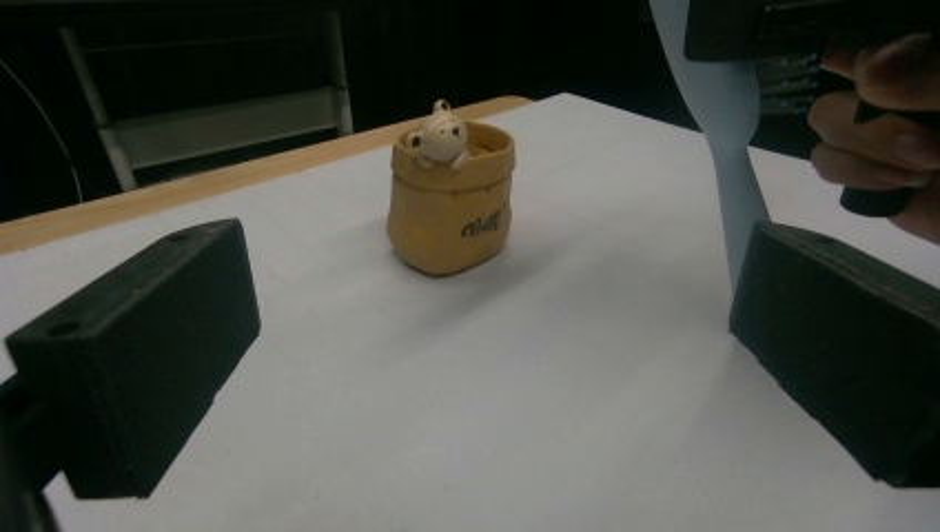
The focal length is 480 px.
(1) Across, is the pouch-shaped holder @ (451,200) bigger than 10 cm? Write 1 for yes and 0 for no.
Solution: 0
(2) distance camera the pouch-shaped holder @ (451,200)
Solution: Around 28.2 cm.
